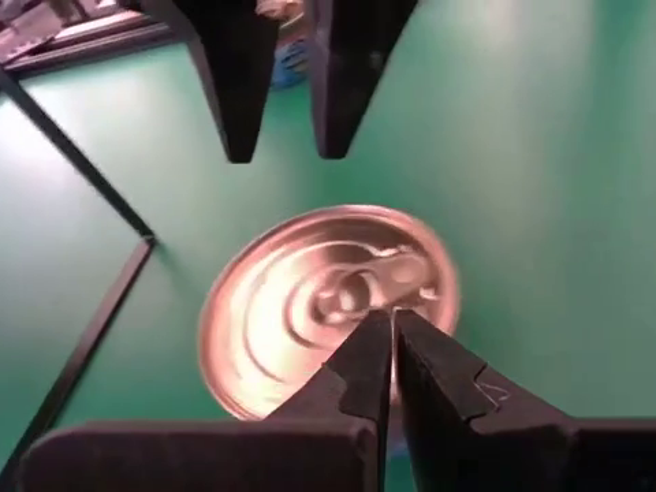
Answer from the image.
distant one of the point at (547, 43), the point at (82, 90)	The point at (82, 90).
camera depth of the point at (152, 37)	20.3 in.
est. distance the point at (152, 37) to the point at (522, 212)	19.0 in.
